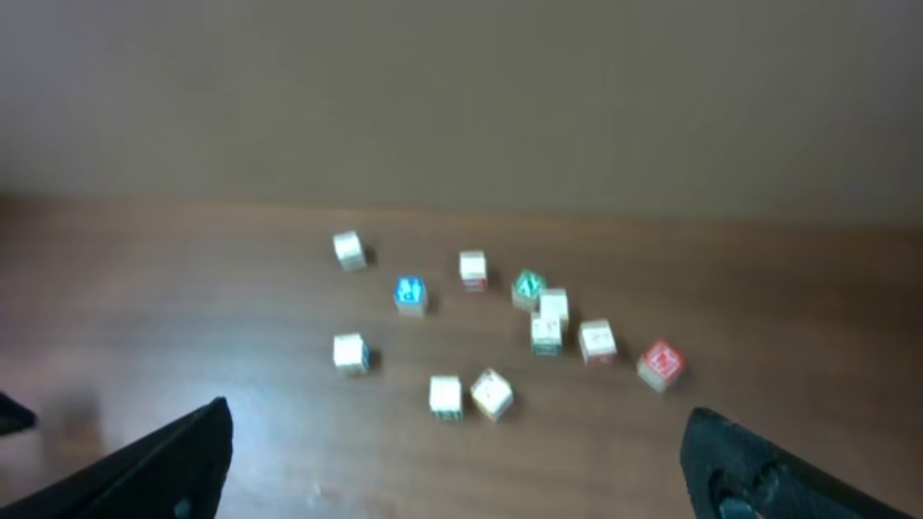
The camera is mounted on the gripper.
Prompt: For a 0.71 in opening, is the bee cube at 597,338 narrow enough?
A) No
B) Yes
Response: A

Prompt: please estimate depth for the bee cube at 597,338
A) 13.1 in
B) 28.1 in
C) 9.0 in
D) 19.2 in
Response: D

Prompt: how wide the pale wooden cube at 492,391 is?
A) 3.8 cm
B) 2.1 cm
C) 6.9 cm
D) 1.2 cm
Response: A

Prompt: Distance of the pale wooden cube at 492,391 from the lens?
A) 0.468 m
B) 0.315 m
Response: A

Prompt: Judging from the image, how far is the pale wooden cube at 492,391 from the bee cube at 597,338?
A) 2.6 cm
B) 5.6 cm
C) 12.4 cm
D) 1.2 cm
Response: C

